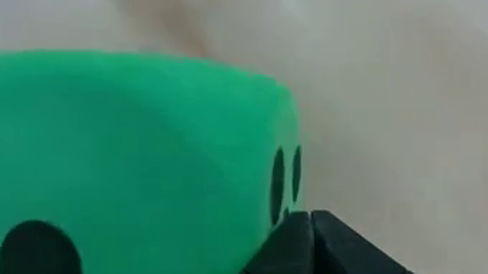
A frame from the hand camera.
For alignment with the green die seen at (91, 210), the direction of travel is left.
